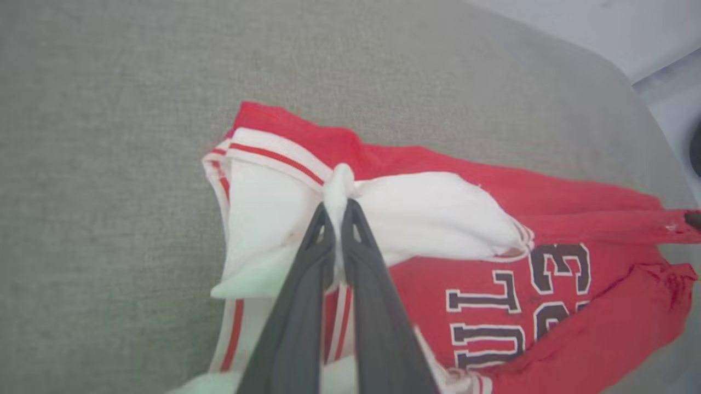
i need the depth for the surface at (595,247)
I need it in cm.
Answer: ~23.8 cm
Would you say the surface at (458,55) or the surface at (490,38) is farther from the camera?
Answer: The surface at (490,38)
Could you estimate how far the surface at (116,321) is from the camera? I need it in cm.
Answer: ~11.4 cm
how far between the surface at (571,92) and the surface at (490,38)
I need it in cm.
Answer: ~12.8 cm
Please give distance of the surface at (595,247) from the surface at (116,321). I need it in cm.
Answer: ~35.1 cm
Determine whether the surface at (571,92) is located at a distance greater than 20 cm from the camera. Answer yes or no.
Answer: Yes
What's the camera's distance to the surface at (455,293)? I need it in cm.
Answer: ~17.4 cm
Camera-to-surface at (412,110) range? I need it in cm.
Answer: ~21.7 cm
